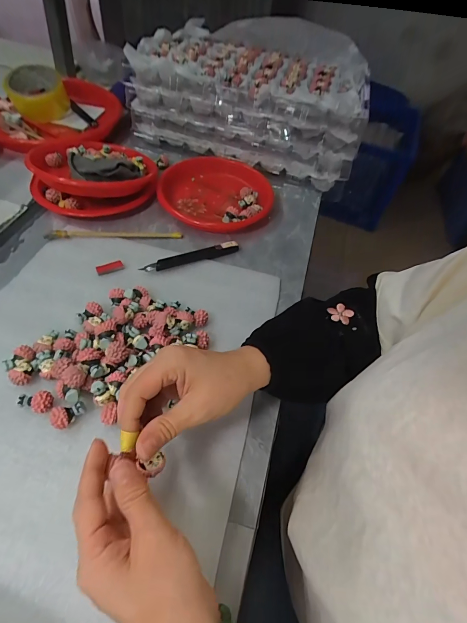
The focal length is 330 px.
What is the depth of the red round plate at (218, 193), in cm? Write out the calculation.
Edges: (157, 182), (272, 207)
Real size ≈ 19.0 cm
Apparent size = √((272 - 157)² + (207 - 182)²) = 118 px
Depth = focal length · real size / apparent size = 330 · 19.0 / 118 = 53.1 cm
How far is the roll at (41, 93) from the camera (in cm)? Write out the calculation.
Edges: (6, 93), (67, 93)
Real size ≈ 11.3 cm
Apparent size = 67 - 6 = 61 px
Depth = focal length · real size / apparent size = 330 · 11.3 / 61 = 61.1 cm
